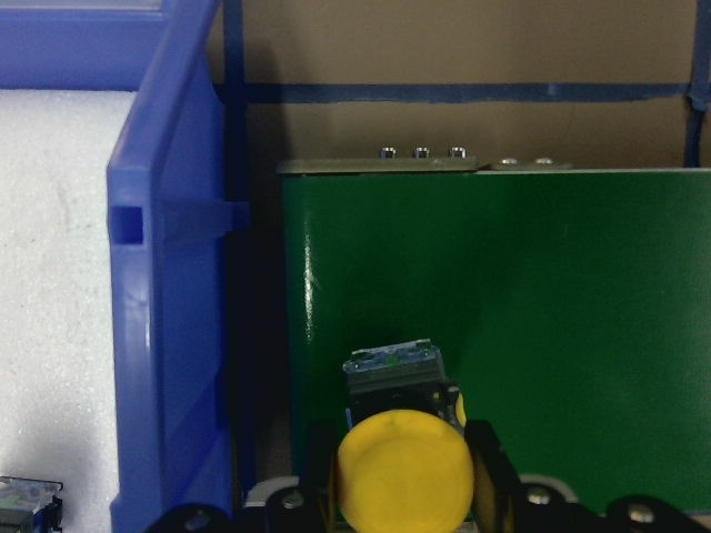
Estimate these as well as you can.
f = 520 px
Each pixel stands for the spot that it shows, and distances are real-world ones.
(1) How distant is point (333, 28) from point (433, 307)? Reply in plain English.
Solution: A string stretched from point (433, 307) to point (333, 28) would measure 15.5 centimetres.
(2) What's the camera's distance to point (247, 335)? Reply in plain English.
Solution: Point (247, 335) appears at a camera distance of 28.3 centimetres.
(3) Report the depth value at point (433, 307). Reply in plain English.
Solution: Point (433, 307) lies at roughly 21.3 centimetres from the camera.
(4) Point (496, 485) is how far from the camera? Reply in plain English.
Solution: In camera coordinates, point (496, 485) has a depth of 12.0 centimetres.
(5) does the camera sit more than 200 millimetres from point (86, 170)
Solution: yes
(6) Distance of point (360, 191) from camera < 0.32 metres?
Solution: yes
